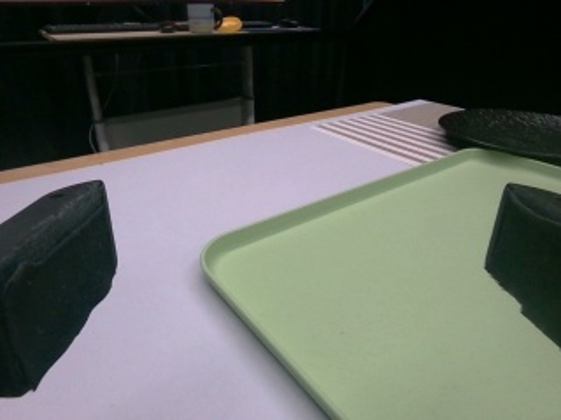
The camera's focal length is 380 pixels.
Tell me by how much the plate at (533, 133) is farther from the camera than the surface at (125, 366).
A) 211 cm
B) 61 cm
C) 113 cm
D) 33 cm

D)

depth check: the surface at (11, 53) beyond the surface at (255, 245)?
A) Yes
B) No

A)

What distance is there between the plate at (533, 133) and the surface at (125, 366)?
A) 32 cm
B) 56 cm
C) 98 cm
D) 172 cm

B)

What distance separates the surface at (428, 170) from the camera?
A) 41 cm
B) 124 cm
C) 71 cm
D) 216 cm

A)

